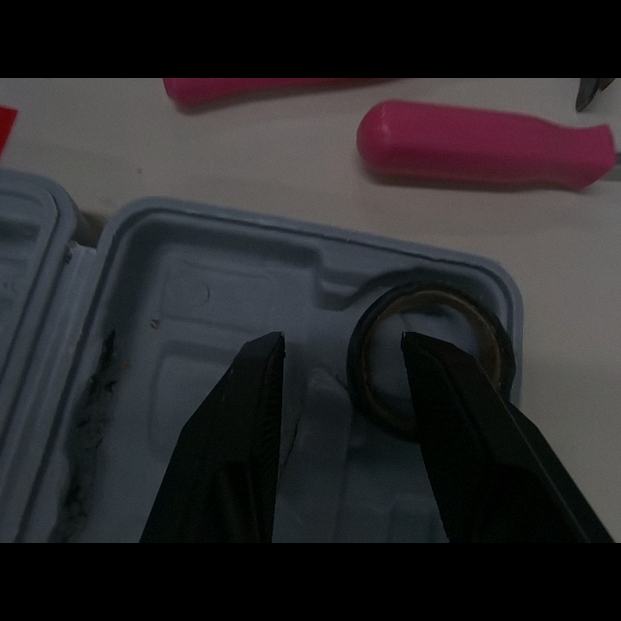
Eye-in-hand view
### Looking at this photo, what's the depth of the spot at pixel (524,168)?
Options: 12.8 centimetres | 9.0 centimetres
12.8 centimetres

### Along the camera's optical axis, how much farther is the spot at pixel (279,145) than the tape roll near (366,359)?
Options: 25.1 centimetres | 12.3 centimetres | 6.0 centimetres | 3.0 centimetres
3.0 centimetres

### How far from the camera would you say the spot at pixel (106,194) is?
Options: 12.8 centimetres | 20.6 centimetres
12.8 centimetres

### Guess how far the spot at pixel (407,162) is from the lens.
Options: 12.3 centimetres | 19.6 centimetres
12.3 centimetres

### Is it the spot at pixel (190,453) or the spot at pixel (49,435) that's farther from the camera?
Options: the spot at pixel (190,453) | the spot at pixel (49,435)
the spot at pixel (49,435)

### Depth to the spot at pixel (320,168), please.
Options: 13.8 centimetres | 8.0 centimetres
13.8 centimetres

